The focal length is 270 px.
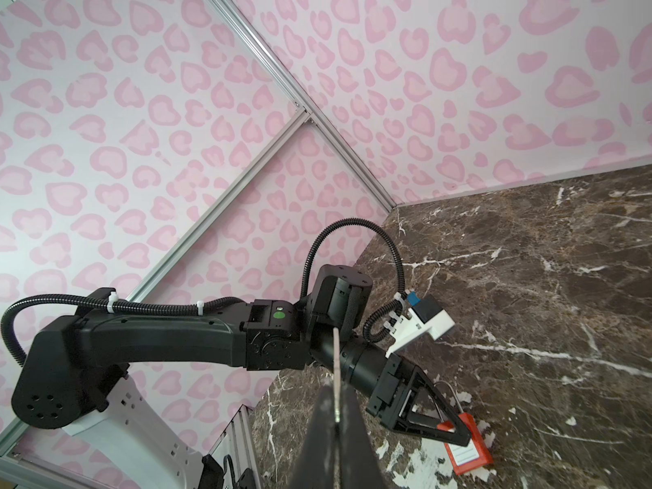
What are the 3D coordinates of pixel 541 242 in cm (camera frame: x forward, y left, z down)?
(40.6, -32.9, -0.3)

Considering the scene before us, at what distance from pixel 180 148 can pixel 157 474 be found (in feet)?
2.10

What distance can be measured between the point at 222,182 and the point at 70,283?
1.311 feet

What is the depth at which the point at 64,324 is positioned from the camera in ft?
0.96

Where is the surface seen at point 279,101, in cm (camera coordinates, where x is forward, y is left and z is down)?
(80.6, 13.4, -39.0)

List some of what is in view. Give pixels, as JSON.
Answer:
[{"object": "key", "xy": [337, 355]}]

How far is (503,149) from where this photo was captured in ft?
1.73

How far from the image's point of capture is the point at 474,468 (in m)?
0.28

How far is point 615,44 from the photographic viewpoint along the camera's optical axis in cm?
33.0

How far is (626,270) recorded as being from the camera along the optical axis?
302mm

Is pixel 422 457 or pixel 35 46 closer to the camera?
pixel 422 457

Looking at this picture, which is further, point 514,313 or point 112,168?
point 112,168

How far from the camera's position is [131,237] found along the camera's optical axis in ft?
2.23

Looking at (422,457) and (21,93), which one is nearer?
(422,457)

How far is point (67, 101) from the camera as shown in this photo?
63.0cm

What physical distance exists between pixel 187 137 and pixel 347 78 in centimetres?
43.1

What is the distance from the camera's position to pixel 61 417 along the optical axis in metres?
0.30

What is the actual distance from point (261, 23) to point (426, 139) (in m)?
0.52
